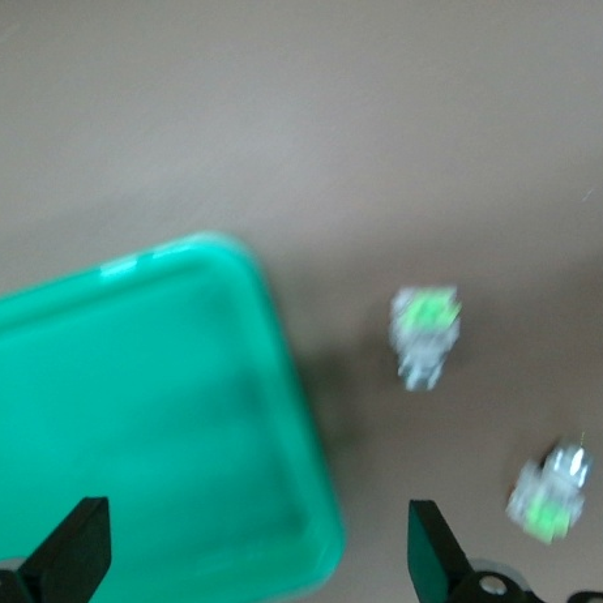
In the wrist-mounted camera's frame, is an up or a down shift needed to point at the green buttons? Use a full sentence.
=> Per the wrist feed, pointing the jaws at the green buttons needs a move up.
How deep is the green buttons relative to the fingertips, in the gripper's pointing direction (inches)? Use a full sentence.
=> Moving straight along its axis, the tool tip reaches the level of the green buttons after 7.3 inches.
Sideways move to line up with the green tray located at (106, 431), please. (in inches) Use a full sentence.
=> The side offset from the fingertips to the green tray works out to 5.0 inches to the left.
Along the gripper's forward direction, how far do the fingertips have left to the green tray (inches)? Use a full sentence.
=> The remaining forward travel before the fingers are even with the green tray is 8.0 inches.
Relative to where the hand is now, is the green buttons left or right? Use a full sentence.
=> To reach the green buttons, the hand has to go right.
